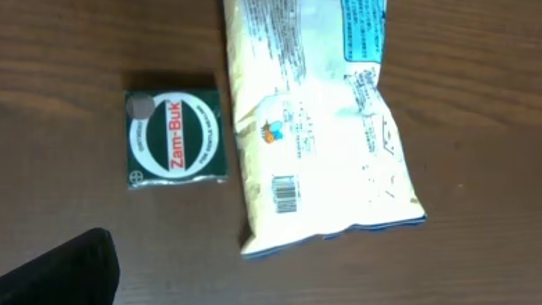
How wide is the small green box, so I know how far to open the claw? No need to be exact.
Roughly 6 cm

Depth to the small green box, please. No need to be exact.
Roughly 30 cm

